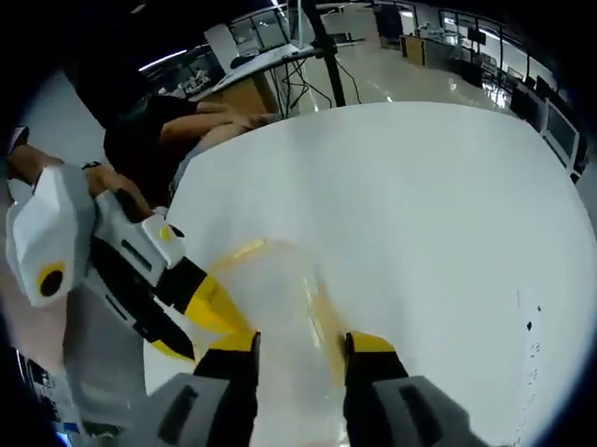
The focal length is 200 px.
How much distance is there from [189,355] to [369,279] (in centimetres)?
18.7

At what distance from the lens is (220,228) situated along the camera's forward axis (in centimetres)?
28.4

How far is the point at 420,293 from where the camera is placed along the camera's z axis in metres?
0.17

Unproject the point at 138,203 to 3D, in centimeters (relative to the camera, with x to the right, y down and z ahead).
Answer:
(-9.7, -2.0, 8.7)

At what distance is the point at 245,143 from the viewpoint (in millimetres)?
392

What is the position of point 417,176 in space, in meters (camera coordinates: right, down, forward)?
(0.167, -0.086, 0.232)

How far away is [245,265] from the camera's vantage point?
239 mm

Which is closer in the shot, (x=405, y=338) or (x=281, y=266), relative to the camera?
(x=405, y=338)

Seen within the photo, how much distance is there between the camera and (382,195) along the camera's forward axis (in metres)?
0.23

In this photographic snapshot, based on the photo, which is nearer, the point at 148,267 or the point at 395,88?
the point at 148,267

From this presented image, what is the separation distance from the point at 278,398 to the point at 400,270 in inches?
7.42

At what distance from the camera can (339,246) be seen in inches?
8.60

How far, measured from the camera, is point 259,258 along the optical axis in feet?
0.79

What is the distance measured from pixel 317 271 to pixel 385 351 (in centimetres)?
14.0

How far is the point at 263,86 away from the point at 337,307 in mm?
1864

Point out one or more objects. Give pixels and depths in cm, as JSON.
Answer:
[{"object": "container", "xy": [280, 298], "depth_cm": 20.8}]

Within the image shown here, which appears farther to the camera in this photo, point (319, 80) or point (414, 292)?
point (319, 80)

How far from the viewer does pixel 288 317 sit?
7.67 inches
